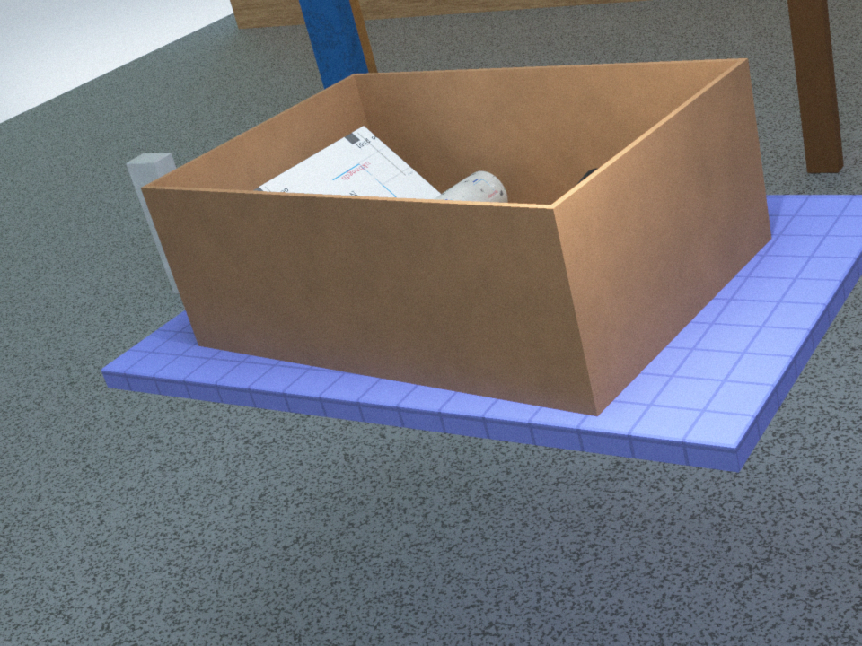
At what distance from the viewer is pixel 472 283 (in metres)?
1.192

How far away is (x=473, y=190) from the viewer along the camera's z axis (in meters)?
1.544

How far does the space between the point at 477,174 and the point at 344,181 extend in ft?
0.565

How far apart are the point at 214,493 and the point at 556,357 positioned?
4.694 feet

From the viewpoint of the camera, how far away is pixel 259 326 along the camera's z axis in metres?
1.451

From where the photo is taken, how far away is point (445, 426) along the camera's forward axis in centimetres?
126.7

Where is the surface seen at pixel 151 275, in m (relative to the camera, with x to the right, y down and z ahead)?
(-0.846, -0.143, 3.681)

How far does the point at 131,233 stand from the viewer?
161.36 inches

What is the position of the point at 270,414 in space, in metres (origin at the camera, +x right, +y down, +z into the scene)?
(-0.355, 0.204, 2.692)

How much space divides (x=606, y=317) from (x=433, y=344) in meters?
0.198

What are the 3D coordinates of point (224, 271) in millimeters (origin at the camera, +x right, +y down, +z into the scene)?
(-245, -61, 1442)

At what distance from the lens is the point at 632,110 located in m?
1.456

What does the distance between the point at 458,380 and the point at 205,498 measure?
1.294 metres

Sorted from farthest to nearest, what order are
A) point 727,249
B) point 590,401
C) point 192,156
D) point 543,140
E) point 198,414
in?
point 192,156 → point 198,414 → point 543,140 → point 727,249 → point 590,401

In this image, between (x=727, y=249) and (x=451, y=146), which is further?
(x=451, y=146)

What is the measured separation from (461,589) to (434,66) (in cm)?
349.9

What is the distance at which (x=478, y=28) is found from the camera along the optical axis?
5.584 m

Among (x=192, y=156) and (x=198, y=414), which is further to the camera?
(x=192, y=156)

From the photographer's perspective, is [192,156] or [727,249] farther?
[192,156]

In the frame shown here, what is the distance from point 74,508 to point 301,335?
1.323m

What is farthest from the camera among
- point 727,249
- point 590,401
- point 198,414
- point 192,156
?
point 192,156

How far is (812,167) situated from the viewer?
3148 millimetres

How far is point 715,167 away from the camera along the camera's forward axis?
1306 mm
